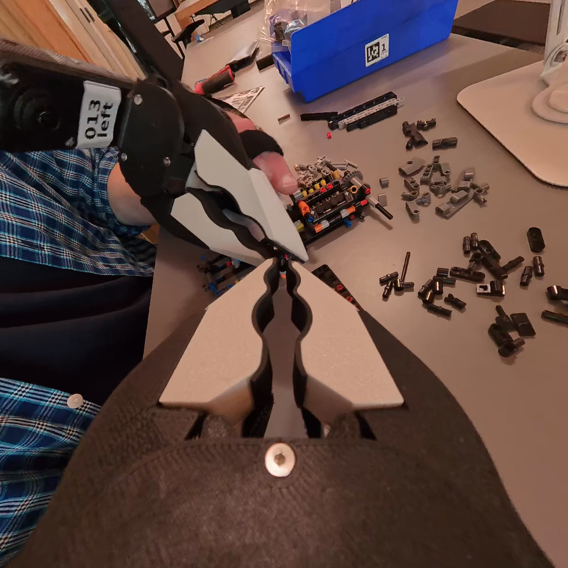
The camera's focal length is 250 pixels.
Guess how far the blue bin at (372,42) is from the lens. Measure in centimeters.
42.2 cm
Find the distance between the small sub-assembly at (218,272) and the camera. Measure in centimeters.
28.6 cm
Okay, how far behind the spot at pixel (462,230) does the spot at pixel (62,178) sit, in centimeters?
8.6 cm
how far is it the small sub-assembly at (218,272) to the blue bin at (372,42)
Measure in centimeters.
46.7 cm
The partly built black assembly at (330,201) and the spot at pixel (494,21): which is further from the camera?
the spot at pixel (494,21)
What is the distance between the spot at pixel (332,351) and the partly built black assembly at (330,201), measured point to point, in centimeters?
21.1 cm
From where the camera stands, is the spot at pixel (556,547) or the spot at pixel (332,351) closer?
the spot at pixel (332,351)
